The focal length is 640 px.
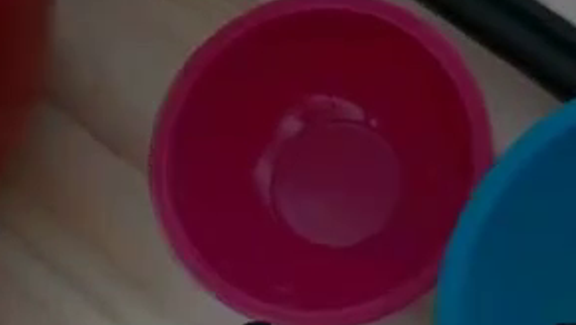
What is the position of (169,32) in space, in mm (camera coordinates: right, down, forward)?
(-51, -56, 298)

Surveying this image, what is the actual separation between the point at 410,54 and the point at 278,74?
4.9cm

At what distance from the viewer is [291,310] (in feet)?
0.648

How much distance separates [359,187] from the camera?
24.4cm

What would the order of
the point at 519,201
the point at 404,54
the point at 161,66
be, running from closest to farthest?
the point at 519,201
the point at 404,54
the point at 161,66

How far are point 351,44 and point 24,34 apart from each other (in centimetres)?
10.6

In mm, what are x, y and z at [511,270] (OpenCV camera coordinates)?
(68, 32, 188)

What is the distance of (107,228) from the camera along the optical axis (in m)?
0.281

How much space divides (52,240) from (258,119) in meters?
0.111

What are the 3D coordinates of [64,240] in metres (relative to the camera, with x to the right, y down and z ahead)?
(-0.096, 0.034, 0.284)

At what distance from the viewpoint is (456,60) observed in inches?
8.14

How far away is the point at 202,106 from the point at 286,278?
0.066 metres

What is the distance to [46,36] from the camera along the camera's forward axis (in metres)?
0.238

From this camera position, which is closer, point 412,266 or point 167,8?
point 412,266

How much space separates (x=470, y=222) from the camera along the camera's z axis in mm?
176

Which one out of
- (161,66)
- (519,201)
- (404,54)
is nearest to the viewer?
(519,201)

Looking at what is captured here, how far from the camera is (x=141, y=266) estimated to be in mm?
273

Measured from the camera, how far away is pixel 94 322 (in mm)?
271

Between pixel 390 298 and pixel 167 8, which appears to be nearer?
pixel 390 298

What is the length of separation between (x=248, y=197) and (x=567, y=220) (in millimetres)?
113

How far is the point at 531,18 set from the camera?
0.246m

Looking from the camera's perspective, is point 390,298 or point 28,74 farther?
point 28,74
